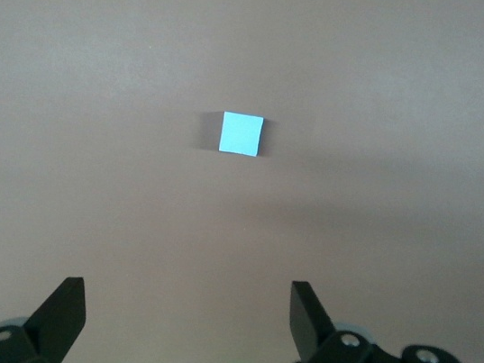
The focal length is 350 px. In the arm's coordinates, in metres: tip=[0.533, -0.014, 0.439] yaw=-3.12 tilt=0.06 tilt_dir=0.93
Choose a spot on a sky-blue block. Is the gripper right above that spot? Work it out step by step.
Sky-blue block: at (240, 129)
Where the gripper would land: (214, 168)
Error right in the image ≈ 0.042 m
Error up in the image ≈ 0.069 m
Image right, in the arm's axes = (cos(yaw), sin(yaw)) = (cos(-3.12), sin(-3.12)) = (-1.000, -0.022)
Image up, in the arm's axes = (-sin(yaw), cos(yaw)) = (0.022, -1.000)
Move = error right × image right + error up × image up = 0.042 × (-1.000, -0.022) + 0.069 × (0.022, -1.000) = (-0.040, -0.070) m
Goal = tip + move = (0.533, -0.014) + (-0.040, -0.070) = (0.493, -0.084) m
Length of the move = √((-0.040)² + (-0.070)²) = 0.081 m
Lined up (within 0.02 m)? 0.081 ≥ 0.02, so no
